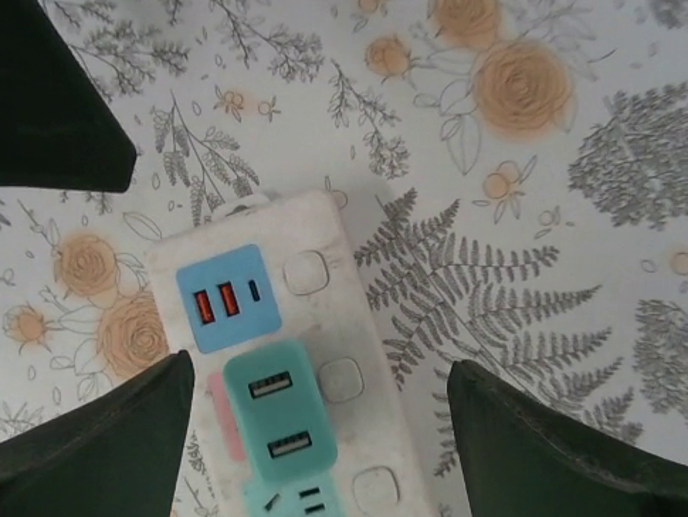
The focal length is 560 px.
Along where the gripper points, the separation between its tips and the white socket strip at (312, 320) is 5 centimetres.
